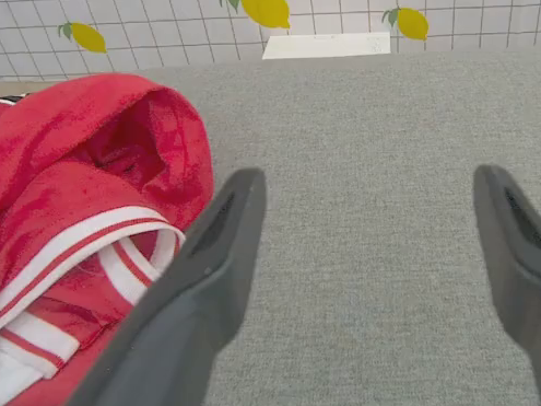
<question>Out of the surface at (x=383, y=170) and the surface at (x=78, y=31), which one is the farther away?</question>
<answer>surface at (x=78, y=31)</answer>
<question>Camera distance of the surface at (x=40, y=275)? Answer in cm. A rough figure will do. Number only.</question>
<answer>24</answer>
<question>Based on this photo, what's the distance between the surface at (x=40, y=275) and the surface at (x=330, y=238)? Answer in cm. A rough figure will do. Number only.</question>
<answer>13</answer>
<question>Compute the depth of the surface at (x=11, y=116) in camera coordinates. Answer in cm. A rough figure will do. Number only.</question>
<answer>27</answer>
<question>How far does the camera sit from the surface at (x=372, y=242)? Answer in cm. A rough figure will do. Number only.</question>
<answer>26</answer>
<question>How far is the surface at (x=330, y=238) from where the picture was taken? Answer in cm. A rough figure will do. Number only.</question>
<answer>27</answer>
